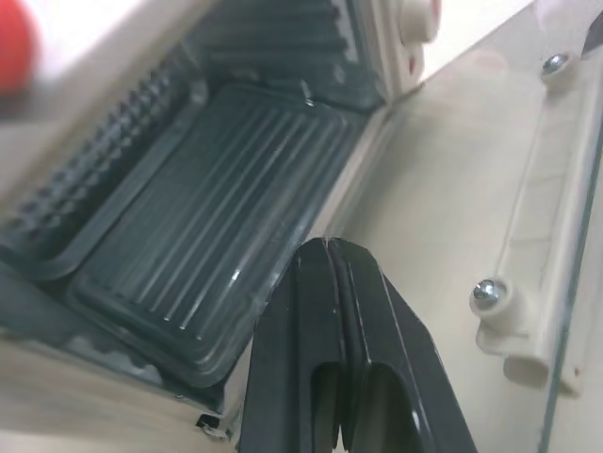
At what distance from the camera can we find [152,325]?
0.760ft

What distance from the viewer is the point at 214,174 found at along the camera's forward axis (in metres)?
0.302

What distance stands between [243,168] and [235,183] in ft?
0.052

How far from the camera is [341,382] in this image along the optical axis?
6.1 cm

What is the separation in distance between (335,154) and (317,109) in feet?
0.188

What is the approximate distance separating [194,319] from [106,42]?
0.167 metres

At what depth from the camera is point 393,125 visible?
11.65 inches

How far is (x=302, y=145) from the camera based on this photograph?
0.291 metres

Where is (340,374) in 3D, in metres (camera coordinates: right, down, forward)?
(0.006, 0.024, 0.061)

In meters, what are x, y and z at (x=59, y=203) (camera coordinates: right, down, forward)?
(-0.180, -0.018, 0.274)

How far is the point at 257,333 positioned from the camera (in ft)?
0.210

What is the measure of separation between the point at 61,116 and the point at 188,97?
0.275m

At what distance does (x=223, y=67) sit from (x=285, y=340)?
33.2 cm

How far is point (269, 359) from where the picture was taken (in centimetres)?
6.1

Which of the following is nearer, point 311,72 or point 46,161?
point 46,161

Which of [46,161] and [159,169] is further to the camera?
[159,169]

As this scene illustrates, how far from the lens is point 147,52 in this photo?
0.323ft

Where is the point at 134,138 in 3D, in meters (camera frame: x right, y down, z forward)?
(-0.140, -0.075, 0.308)

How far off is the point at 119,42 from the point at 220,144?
229mm

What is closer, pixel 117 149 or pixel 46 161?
pixel 46 161

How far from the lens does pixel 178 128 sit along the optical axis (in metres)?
0.330
